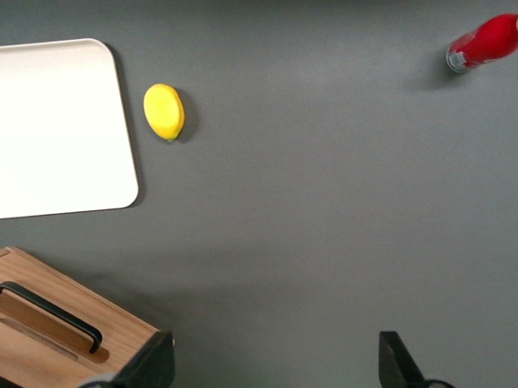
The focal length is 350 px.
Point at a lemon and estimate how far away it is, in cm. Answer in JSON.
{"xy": [161, 103], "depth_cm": 52.8}
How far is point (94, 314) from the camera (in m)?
0.595
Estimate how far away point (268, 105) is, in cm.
57.0
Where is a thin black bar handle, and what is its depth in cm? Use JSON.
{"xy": [16, 289], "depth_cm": 50.1}
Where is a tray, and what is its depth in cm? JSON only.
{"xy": [65, 147], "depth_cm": 58.1}
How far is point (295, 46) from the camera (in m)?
0.550
